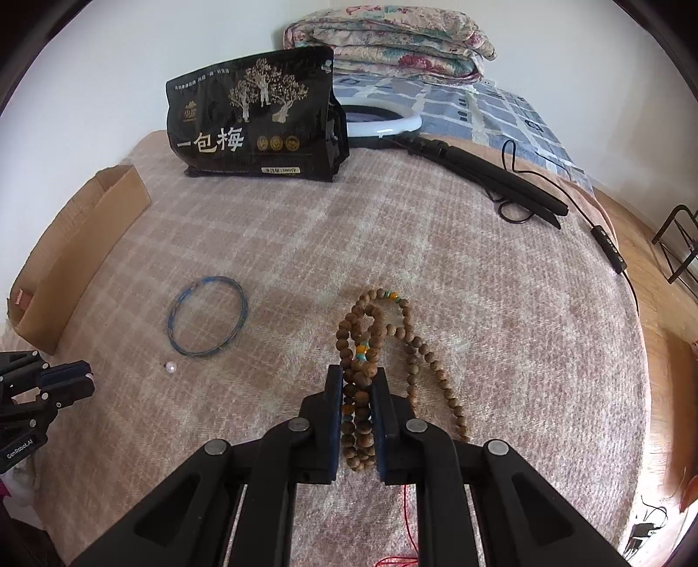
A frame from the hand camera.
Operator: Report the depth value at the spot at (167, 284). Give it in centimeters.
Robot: I'd say 19.7 centimeters.
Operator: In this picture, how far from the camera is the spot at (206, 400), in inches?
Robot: Close to 5.8 inches.
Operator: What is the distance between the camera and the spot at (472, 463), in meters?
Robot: It's about 0.063 meters away.
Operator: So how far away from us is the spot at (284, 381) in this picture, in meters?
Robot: 0.155 meters or so.
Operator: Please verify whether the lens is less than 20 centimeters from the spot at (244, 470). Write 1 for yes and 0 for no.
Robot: 1
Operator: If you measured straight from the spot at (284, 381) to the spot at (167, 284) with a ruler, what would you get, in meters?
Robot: Somewhere around 0.143 meters.
